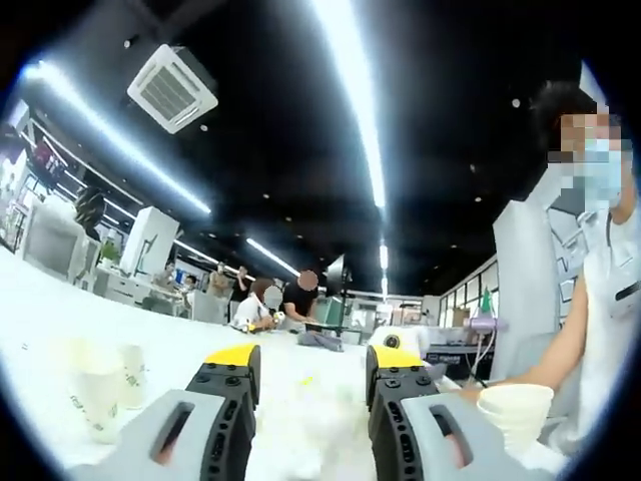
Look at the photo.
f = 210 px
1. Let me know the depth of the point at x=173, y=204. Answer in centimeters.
398.2
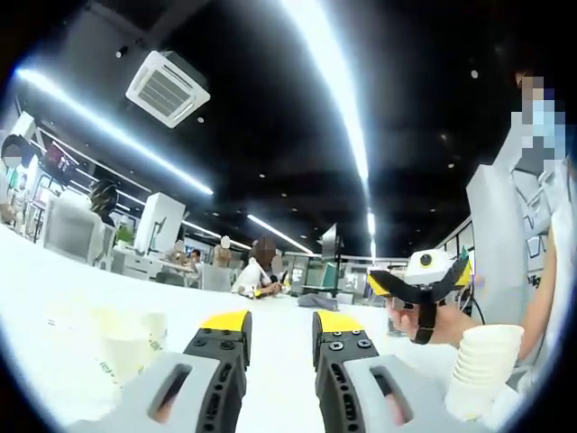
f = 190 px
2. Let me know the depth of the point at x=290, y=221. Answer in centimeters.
519.1
